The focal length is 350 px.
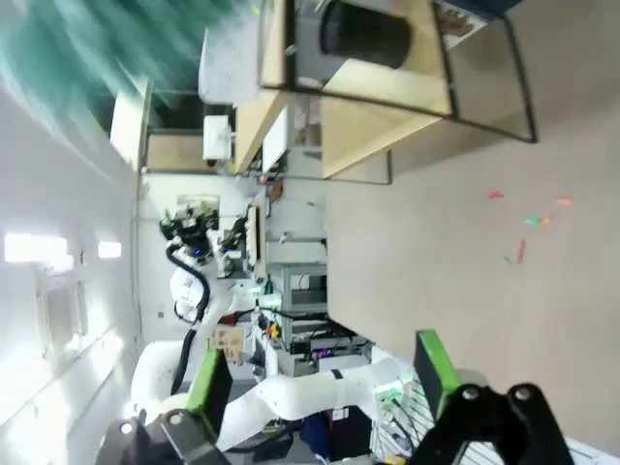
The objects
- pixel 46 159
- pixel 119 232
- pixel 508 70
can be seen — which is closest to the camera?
pixel 508 70

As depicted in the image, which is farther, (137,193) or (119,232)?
(137,193)

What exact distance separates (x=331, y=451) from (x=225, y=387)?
2.39 m

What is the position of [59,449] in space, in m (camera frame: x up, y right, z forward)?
(-1.838, -2.197, 2.058)

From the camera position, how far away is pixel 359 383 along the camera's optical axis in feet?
3.00

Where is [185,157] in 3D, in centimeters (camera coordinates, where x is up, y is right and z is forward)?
(139.5, -214.7, 561.2)

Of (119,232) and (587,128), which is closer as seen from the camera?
(587,128)

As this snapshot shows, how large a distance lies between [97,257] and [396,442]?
403.4cm

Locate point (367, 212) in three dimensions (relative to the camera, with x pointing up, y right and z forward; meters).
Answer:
(0.066, 0.144, 0.875)

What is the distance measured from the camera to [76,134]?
2956mm

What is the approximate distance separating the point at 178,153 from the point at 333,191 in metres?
5.21

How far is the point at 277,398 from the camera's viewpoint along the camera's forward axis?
820mm

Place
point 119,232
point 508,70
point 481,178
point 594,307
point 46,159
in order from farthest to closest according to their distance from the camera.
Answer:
point 119,232 > point 46,159 > point 481,178 > point 508,70 > point 594,307

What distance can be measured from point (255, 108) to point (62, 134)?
337.0 centimetres

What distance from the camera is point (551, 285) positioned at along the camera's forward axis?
367mm

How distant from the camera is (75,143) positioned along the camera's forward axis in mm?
2981

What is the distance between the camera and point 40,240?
93.20 inches

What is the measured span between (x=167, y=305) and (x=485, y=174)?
6159mm

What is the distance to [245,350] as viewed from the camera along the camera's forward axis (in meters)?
3.12

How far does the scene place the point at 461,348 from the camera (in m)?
0.53

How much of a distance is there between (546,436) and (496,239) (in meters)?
0.45

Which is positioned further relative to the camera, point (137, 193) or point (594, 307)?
point (137, 193)

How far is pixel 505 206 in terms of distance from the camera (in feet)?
1.47
